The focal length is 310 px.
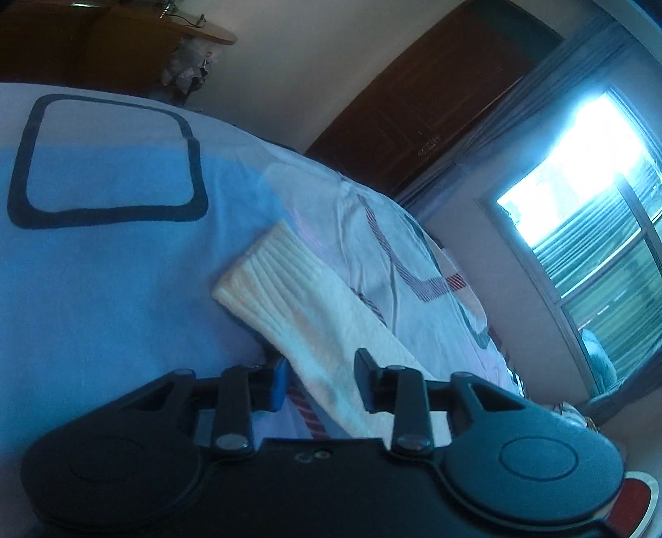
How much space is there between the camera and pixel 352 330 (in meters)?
0.16

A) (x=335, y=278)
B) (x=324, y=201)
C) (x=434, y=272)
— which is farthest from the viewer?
(x=434, y=272)

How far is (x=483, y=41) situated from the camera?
143.0 cm

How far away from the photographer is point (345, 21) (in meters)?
1.46

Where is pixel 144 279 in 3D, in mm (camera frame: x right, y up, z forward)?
(-68, 1, 104)

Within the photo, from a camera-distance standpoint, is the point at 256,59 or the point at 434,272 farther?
the point at 256,59

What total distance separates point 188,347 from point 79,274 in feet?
0.16

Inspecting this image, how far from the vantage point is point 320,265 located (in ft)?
0.56

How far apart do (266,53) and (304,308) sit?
1969mm

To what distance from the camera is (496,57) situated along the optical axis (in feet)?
4.64

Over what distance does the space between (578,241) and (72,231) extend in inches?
90.48

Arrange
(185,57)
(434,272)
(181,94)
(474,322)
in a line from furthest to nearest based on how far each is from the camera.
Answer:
(181,94) > (185,57) > (474,322) > (434,272)

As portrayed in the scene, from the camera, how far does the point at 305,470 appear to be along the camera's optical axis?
0.05 metres

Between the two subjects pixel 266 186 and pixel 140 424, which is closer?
pixel 140 424

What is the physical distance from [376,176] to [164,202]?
2081mm

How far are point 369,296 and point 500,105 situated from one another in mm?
1902

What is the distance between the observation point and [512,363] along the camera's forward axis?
1.64 meters

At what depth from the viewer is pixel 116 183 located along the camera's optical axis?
0.11m

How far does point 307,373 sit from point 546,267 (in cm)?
215.2

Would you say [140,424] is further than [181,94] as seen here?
No

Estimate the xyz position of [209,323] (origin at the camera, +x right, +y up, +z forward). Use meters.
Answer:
(-0.046, -0.017, 0.118)

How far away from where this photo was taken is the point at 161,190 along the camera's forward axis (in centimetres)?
12.7

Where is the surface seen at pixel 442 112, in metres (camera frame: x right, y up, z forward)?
(0.791, 1.124, 1.727)
